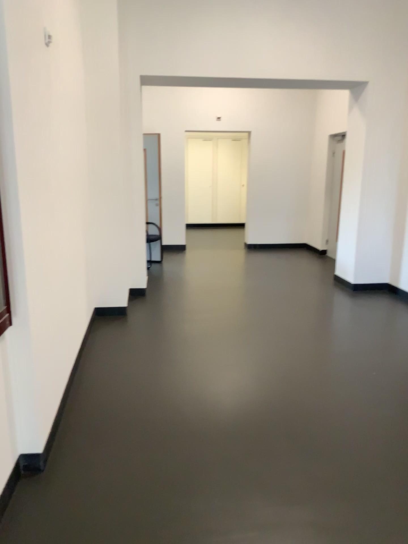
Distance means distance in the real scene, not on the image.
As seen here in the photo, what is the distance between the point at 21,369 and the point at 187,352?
1.71 metres

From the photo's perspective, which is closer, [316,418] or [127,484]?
[127,484]

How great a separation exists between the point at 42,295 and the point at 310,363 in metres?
2.10

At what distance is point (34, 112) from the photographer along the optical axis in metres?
2.24

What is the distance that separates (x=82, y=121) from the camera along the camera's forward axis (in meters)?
4.03

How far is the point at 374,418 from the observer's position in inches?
107

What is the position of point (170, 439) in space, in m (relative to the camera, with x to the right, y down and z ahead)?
(-0.19, 0.94, 2.50)

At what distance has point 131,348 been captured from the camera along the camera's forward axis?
374 centimetres

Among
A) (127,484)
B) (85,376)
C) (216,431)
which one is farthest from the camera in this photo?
(85,376)

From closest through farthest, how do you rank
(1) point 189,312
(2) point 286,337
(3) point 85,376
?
(3) point 85,376
(2) point 286,337
(1) point 189,312

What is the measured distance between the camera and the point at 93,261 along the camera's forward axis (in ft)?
14.1

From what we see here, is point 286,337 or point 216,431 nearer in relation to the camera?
point 216,431

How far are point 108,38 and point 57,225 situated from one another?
2119 mm

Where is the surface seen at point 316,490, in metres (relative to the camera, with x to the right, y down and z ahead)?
(0.53, 1.04, 2.12)

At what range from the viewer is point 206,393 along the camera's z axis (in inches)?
118

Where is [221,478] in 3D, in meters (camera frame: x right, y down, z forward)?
(0.08, 1.01, 2.19)

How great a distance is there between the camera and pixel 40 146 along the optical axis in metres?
2.38

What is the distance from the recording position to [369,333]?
4.13m

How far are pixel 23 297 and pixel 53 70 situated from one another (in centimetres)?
149

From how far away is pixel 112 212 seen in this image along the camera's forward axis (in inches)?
172

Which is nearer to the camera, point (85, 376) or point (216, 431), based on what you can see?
point (216, 431)

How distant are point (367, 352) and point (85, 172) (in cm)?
293

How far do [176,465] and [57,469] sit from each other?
591 mm
